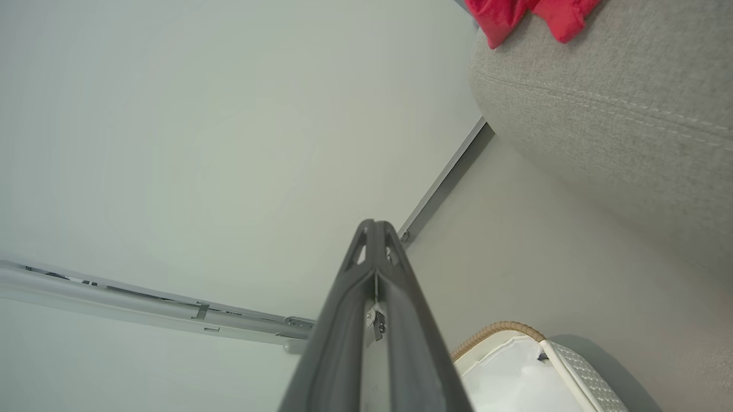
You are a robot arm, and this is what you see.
Measured from the camera, is pixel (508, 336) farther than pixel (575, 29)? (Y/N)
Y.

Could you figure out which of pixel (145, 83) and pixel (198, 179) is farther away?
Pixel (198, 179).

How far away does pixel (659, 316) sit from the point where this was shot?
34.4cm.

Say the depth of pixel (73, 248).
64.2cm.

Under 20cm from the camera, pixel (556, 283)? (Y/N)
N.

how far is pixel (556, 283) from pixel (508, 336) in real life
16.3cm.

